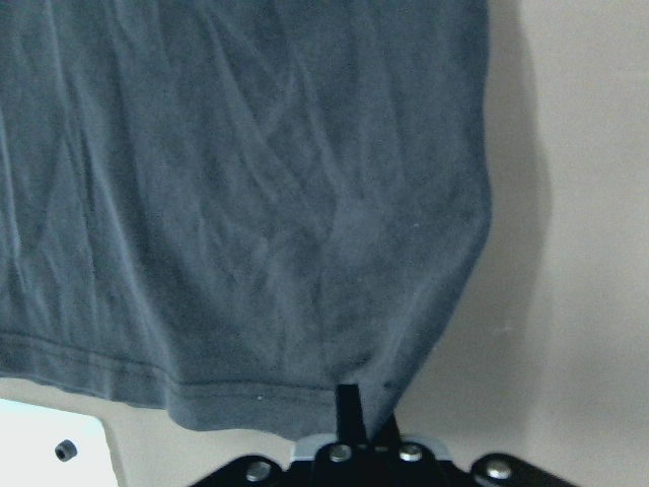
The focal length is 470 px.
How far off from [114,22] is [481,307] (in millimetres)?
165

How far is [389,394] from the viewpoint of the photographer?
0.153 m

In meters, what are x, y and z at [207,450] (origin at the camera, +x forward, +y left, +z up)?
(0.225, 0.057, -0.101)

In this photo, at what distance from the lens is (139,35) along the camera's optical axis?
16.9cm

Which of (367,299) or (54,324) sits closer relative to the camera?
(367,299)

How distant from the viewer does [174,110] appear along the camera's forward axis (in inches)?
6.82

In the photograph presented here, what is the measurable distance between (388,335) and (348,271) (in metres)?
0.027

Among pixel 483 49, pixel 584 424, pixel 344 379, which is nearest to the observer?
pixel 483 49

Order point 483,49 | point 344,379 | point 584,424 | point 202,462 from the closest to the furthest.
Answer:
1. point 483,49
2. point 584,424
3. point 344,379
4. point 202,462

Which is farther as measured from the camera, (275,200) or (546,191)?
(275,200)

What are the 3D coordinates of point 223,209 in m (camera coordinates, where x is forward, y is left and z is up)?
(0.179, 0.039, 0.012)

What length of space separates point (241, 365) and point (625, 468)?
5.60 inches

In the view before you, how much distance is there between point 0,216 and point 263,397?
152 mm

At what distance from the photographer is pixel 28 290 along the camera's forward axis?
0.229 m

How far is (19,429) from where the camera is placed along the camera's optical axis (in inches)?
10.41

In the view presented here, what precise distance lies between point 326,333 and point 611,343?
94 millimetres

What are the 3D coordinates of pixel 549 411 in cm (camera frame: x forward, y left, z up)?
(15.7, -7.5, -5.7)

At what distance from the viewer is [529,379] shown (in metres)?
0.156

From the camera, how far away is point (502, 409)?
0.531 feet

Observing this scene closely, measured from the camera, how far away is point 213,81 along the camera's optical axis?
0.165 m

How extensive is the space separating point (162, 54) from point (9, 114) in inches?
3.35

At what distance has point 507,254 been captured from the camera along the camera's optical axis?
148 millimetres
